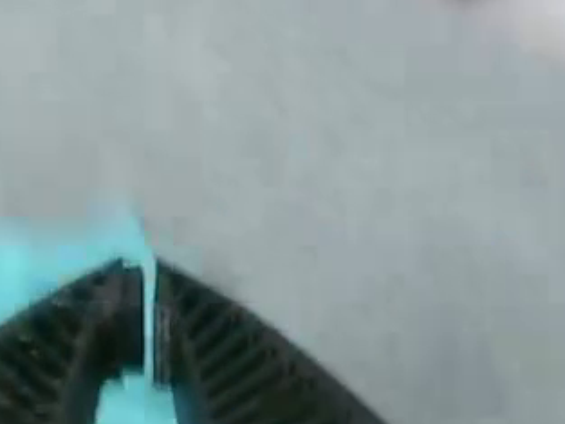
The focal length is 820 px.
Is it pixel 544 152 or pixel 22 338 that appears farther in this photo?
pixel 544 152

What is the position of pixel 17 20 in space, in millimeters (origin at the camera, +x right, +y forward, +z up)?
(-125, 373, 90)

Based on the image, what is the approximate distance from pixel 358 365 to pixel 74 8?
216 mm

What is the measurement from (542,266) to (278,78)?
16.7 cm

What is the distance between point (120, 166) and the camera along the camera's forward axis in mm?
372

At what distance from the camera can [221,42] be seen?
411 millimetres

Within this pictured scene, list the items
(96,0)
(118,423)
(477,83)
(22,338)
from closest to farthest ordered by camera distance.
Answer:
(22,338)
(118,423)
(96,0)
(477,83)

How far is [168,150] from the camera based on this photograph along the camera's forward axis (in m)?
0.383

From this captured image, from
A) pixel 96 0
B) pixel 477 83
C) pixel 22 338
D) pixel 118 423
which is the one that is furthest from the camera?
pixel 477 83

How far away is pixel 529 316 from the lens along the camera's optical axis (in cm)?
43.2

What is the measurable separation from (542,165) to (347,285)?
141 millimetres

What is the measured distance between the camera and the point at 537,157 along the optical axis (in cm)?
46.3

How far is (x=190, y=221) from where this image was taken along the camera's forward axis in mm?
377

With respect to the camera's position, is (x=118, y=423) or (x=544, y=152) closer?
(x=118, y=423)

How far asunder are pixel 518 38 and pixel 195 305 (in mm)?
410

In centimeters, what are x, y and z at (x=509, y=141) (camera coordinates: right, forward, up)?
(12.2, 46.0, 3.9)

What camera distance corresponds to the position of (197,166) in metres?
0.386

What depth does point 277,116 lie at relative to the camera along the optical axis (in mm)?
411

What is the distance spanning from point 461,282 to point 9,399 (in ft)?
1.147

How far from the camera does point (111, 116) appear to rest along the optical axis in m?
0.377

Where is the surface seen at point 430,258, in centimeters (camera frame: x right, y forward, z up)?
(7.3, 42.0, -2.3)

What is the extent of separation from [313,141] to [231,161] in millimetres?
46
